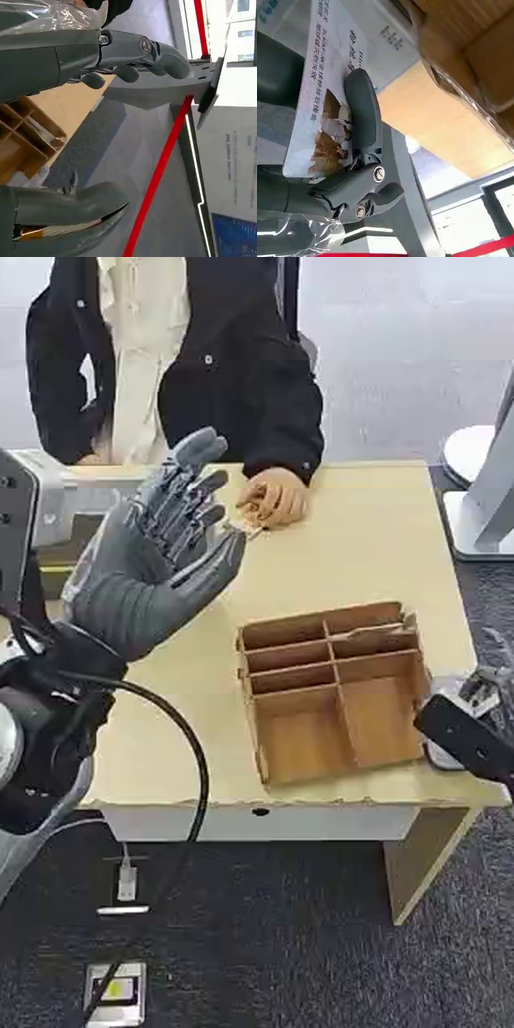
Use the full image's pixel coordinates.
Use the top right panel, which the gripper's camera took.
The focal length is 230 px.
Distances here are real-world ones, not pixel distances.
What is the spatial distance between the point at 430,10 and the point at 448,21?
0.01m

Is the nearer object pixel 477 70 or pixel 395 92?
pixel 477 70

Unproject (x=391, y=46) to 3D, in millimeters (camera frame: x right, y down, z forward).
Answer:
(4, -64, 181)

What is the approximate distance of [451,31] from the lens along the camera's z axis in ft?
0.49

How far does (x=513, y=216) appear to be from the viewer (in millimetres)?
3297

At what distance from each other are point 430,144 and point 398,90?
0.16m

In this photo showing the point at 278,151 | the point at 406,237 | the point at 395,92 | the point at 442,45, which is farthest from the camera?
the point at 278,151

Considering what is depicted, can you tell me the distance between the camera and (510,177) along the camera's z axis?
3472mm

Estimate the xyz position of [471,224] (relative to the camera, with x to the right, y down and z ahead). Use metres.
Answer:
(1.256, 1.424, 3.539)

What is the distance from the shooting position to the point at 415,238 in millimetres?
1144

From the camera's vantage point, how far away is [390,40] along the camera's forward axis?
17.6 centimetres

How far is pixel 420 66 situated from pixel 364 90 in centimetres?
12.3

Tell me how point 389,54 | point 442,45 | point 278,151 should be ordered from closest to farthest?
point 442,45
point 389,54
point 278,151

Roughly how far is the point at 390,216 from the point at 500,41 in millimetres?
1247

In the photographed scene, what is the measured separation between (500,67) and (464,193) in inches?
142.94

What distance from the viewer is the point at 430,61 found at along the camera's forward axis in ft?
0.37

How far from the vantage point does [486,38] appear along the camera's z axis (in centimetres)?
15.0

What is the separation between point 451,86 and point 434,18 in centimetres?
5.1

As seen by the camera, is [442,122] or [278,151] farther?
[278,151]

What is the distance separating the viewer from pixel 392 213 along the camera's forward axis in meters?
1.27

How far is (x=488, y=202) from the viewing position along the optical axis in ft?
11.48

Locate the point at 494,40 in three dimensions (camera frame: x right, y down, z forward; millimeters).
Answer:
(65, -52, 145)

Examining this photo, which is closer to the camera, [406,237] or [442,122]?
[442,122]
